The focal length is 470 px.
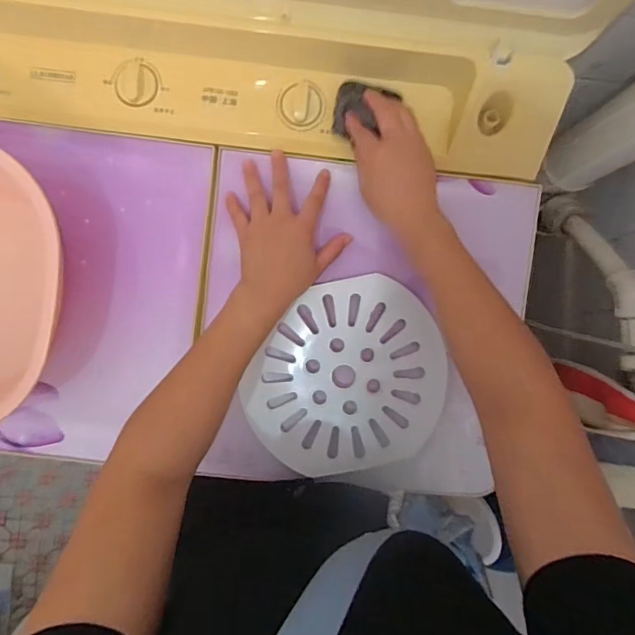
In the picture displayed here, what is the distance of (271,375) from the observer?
0.520 meters

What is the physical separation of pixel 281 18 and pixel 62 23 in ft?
0.750

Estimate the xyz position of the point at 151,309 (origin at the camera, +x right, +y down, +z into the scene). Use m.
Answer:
(-0.187, -0.009, 0.526)

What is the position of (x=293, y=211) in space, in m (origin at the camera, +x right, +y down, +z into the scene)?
(-0.025, -0.111, 0.489)

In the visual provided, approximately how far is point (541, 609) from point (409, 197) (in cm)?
34.1

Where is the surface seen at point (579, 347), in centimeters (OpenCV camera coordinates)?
(44.1, 5.0, 78.6)

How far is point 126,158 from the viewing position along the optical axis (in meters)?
0.515

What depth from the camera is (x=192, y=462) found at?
1.227 feet

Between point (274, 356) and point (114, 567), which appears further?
point (274, 356)

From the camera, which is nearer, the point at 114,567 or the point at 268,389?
the point at 114,567

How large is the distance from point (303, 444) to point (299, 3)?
17.81 inches

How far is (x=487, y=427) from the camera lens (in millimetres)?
388

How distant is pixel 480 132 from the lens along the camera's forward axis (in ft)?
1.647

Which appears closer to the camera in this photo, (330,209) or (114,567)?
(114,567)

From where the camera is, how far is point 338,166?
525mm

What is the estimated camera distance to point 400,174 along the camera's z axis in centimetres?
44.9

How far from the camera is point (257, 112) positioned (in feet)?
1.662

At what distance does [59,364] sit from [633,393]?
641 mm

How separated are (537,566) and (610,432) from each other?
0.976 feet

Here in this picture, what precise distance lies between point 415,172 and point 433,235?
66 millimetres

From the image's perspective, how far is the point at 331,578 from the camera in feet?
1.033
